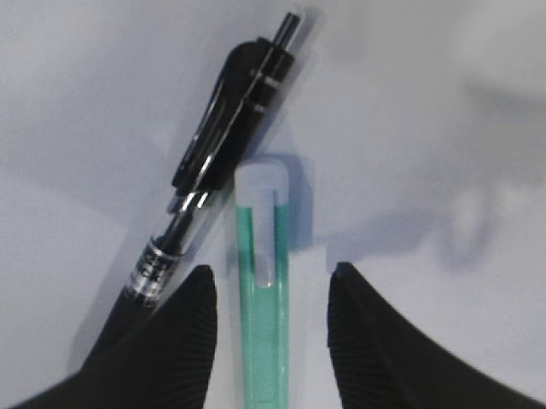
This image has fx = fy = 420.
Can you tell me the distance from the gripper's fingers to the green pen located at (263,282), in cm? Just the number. 0.4
